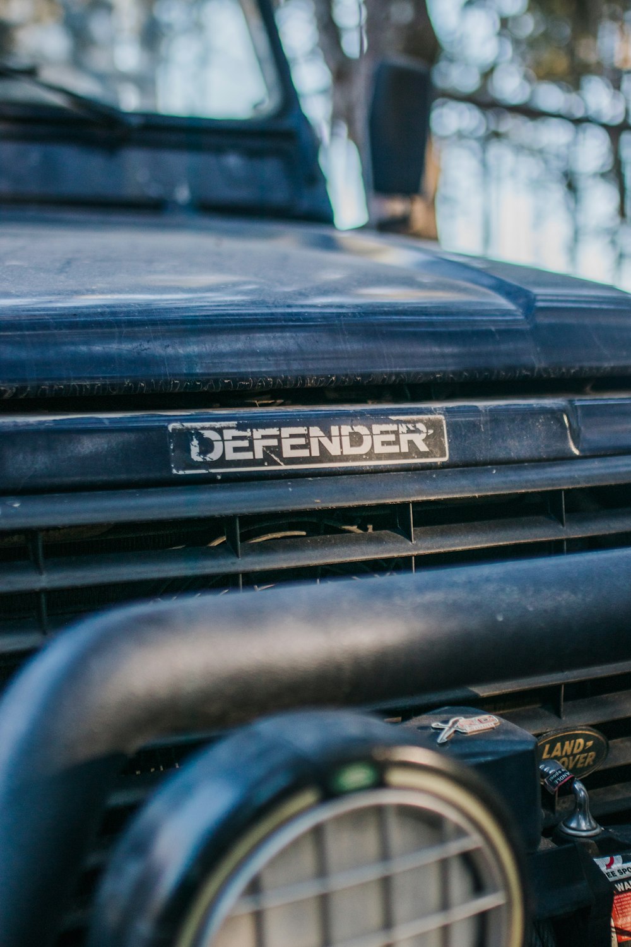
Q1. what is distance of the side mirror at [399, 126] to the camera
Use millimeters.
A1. around 2535 mm

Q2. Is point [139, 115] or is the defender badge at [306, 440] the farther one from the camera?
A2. point [139, 115]

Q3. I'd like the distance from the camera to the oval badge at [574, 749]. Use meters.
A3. around 1.540 m

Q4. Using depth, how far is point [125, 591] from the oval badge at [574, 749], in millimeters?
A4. around 503 mm

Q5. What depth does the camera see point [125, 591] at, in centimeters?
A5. around 141.9 cm

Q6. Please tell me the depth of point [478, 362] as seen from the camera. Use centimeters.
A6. around 152.0 cm

